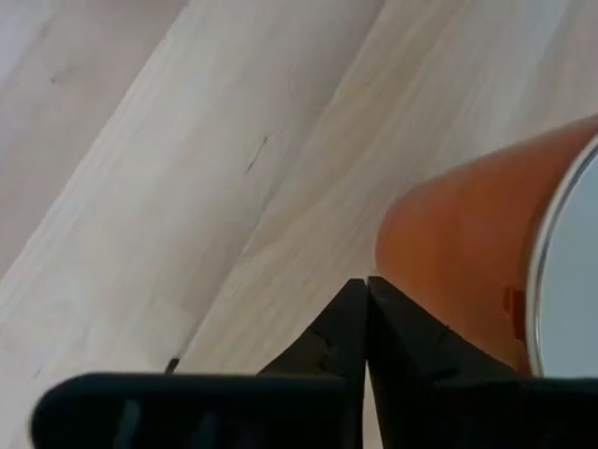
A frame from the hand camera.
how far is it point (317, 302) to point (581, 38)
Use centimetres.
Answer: It comes to 20.5 centimetres.
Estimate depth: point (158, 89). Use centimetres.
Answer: I'd estimate 22.2 centimetres.
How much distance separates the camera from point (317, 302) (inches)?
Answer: Estimated at 7.6 inches.
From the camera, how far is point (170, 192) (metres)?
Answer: Its depth is about 0.224 metres.
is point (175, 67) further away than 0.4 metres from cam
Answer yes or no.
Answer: No
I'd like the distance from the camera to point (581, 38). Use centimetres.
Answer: 21.2 centimetres.
